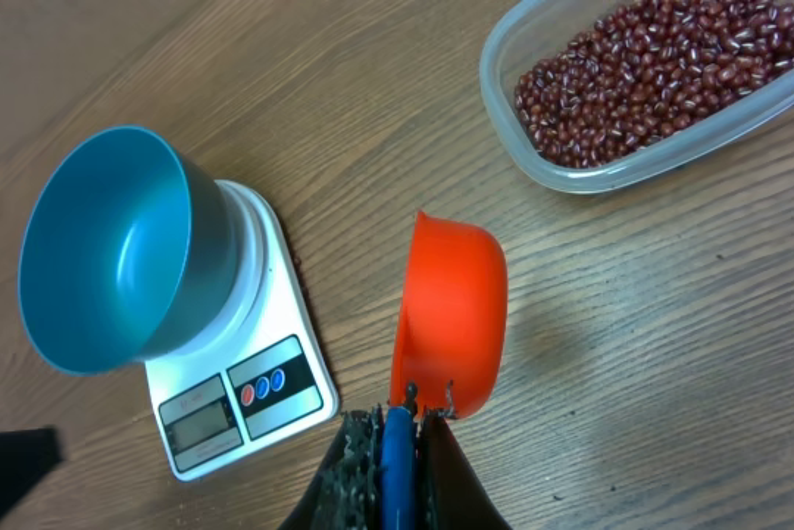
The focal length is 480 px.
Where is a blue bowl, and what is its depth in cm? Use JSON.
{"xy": [128, 259], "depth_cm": 38.8}
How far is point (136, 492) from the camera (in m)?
0.395
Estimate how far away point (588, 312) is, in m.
0.285
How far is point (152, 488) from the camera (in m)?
0.389
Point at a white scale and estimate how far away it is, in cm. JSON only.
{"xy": [243, 390], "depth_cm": 34.8}
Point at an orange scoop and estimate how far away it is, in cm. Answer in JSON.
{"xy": [452, 318], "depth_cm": 12.5}
